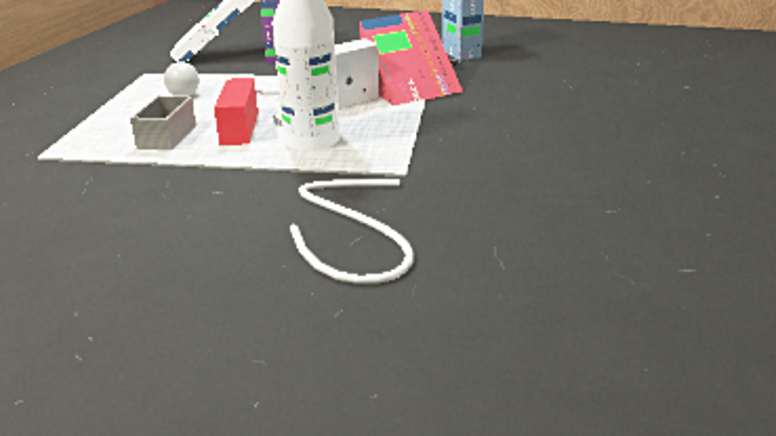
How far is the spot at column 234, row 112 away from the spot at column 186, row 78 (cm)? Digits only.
15.4
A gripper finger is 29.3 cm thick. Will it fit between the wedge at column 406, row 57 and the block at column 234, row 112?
no
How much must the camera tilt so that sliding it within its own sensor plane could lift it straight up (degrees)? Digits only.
31
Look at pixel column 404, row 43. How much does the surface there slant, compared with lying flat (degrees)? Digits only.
42
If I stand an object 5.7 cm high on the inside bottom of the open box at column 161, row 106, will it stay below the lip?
no
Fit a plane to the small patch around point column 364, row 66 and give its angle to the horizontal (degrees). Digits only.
90
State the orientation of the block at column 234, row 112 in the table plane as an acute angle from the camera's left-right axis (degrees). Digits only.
87
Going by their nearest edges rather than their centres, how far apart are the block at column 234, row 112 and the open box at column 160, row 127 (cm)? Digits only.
3.4
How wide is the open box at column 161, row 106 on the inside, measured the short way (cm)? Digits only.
3.6
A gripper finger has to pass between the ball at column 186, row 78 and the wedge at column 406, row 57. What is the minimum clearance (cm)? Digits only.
19.9
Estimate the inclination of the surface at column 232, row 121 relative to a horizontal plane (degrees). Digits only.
90
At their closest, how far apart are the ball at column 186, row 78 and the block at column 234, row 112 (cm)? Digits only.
7.1
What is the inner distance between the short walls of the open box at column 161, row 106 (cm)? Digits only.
6.0
